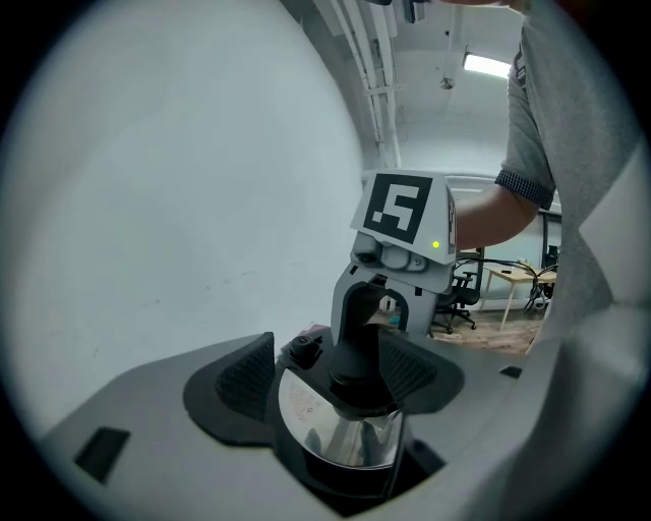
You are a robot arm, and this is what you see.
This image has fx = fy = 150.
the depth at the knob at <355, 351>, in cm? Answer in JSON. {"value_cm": 14.7}
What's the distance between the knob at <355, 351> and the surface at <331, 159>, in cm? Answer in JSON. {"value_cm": 105.8}
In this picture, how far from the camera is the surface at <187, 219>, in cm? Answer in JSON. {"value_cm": 23.1}
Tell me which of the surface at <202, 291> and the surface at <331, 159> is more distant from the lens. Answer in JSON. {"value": "surface at <331, 159>"}
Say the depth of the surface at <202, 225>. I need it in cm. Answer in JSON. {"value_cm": 26.2}
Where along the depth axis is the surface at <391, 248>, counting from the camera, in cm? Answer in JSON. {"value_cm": 13.4}
